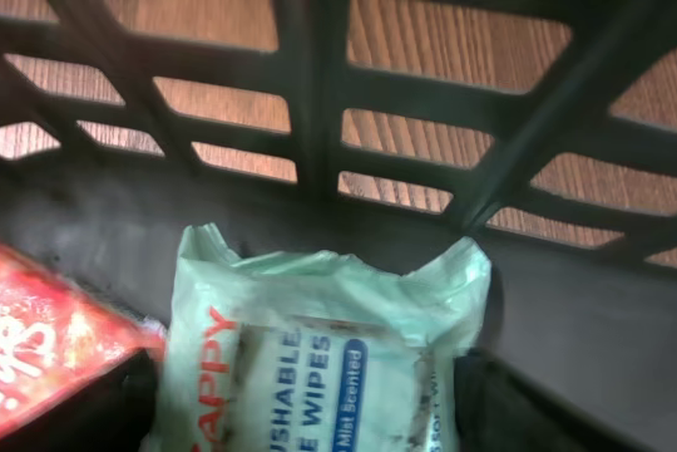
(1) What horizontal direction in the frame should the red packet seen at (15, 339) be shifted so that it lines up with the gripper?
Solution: right
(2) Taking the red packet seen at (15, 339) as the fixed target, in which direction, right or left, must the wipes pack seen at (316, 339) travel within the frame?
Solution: left
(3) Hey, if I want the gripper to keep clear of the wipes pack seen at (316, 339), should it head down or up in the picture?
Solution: down
